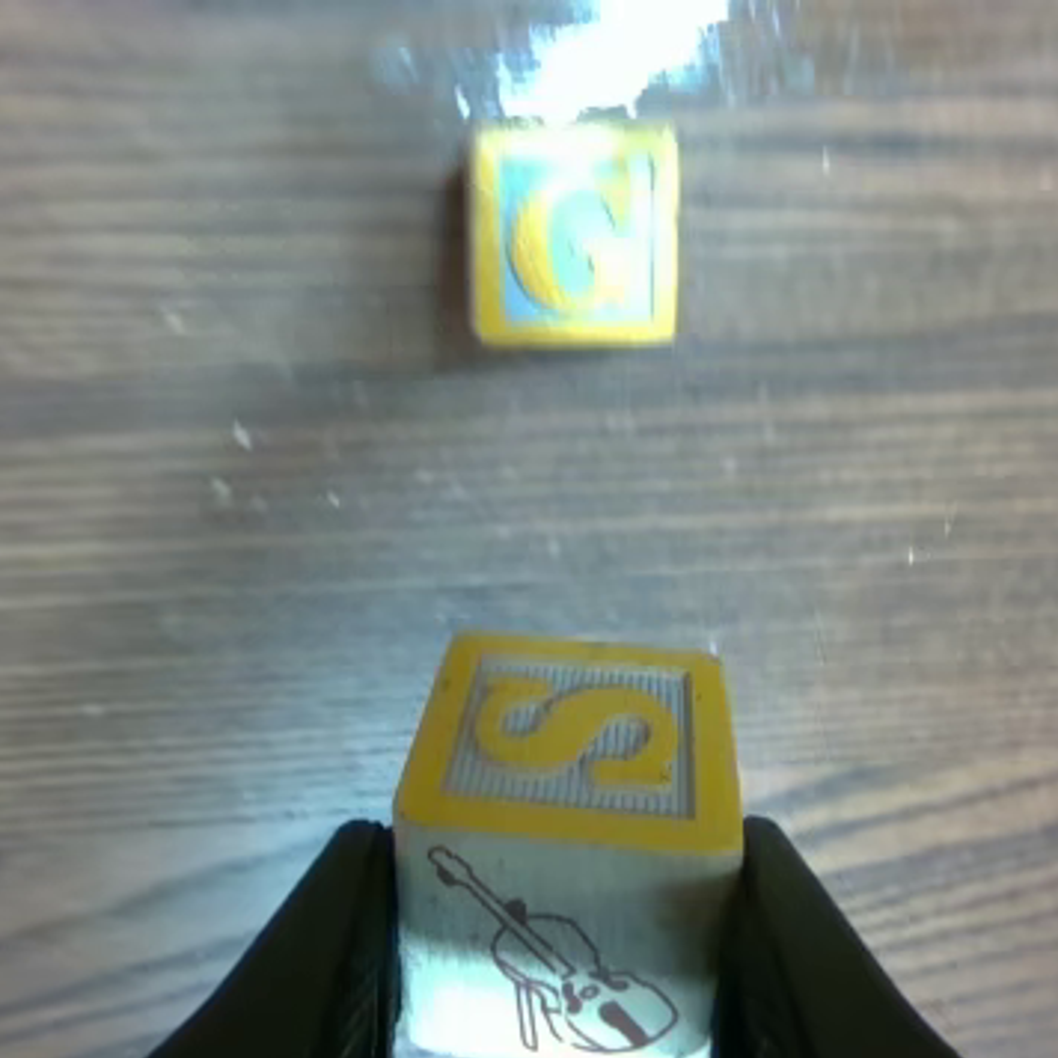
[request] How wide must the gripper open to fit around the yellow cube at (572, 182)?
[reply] Roughly 2.9 cm
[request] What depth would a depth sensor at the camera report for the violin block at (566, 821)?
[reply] Roughly 8.3 cm
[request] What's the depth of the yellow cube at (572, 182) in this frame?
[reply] Roughly 13.6 cm
